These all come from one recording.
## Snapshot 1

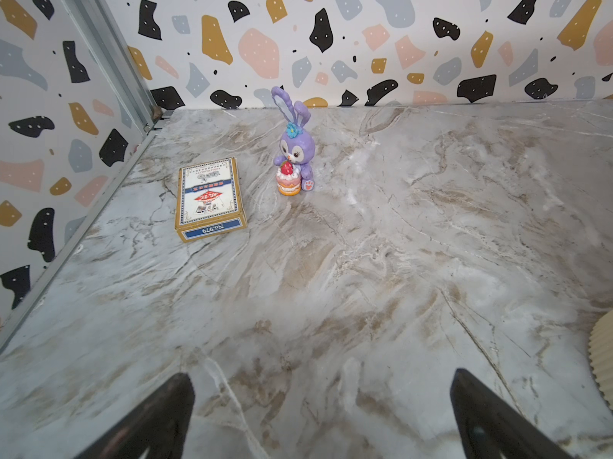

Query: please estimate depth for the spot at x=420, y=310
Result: 0.187m, roughly.
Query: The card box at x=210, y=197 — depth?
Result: 0.256m from the camera.
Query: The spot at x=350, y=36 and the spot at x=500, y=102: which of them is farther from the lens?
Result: The spot at x=500, y=102.
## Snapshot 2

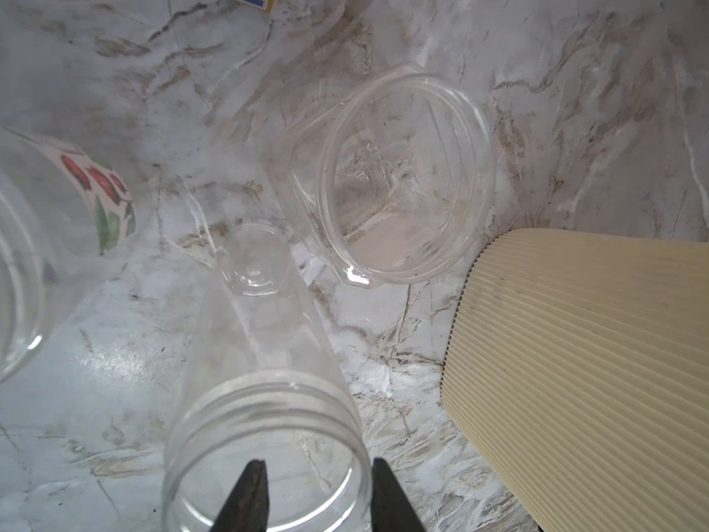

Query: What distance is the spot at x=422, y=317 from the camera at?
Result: Somewhere near 0.307m.
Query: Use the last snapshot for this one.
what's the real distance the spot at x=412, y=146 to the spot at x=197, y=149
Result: Just about 0.155m.
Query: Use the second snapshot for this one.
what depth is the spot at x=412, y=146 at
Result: Looks like 0.264m.
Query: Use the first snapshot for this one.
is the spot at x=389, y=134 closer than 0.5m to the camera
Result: yes
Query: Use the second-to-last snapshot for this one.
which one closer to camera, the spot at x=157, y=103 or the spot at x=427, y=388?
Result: The spot at x=427, y=388 is closest.
